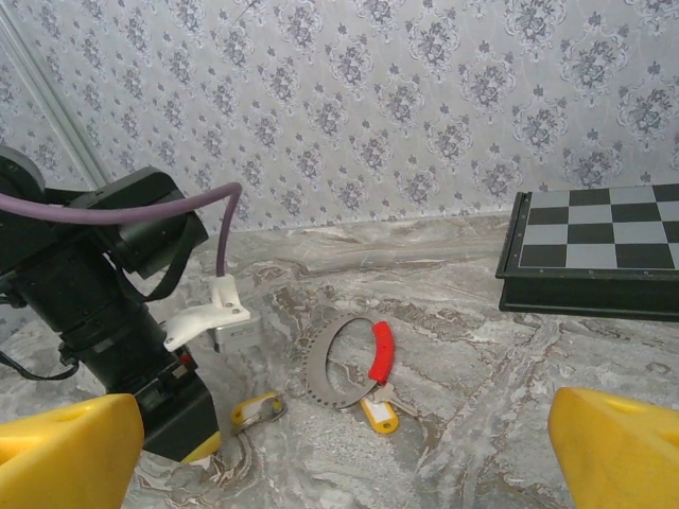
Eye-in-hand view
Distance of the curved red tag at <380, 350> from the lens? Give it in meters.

It's roughly 0.400 m from the lens.

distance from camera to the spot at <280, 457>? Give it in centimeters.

I'd say 33.9 cm.

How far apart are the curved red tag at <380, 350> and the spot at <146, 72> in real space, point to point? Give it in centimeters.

My estimate is 62.8 cm.

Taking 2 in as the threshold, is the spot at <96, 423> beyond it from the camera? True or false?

true

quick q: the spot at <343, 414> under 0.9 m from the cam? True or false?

true

